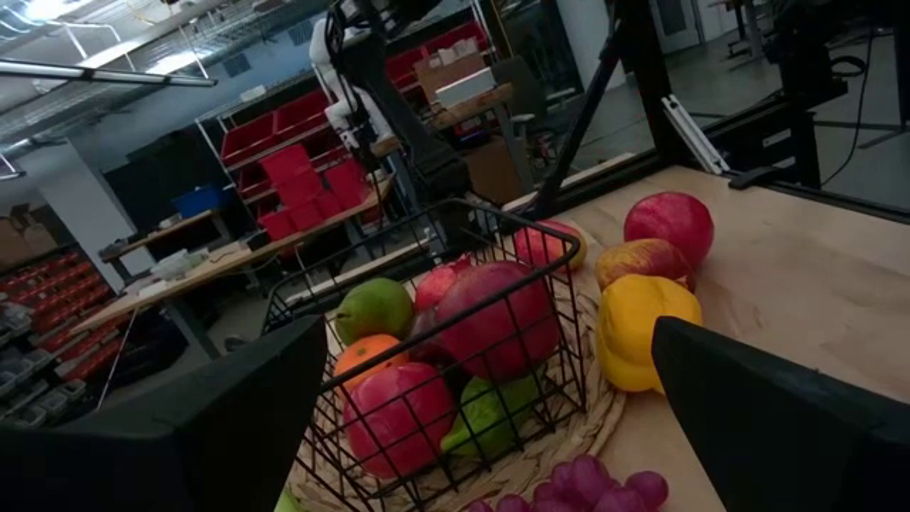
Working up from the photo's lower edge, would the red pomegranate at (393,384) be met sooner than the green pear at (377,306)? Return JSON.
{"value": "yes"}
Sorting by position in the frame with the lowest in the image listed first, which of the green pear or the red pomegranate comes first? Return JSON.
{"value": "the red pomegranate"}
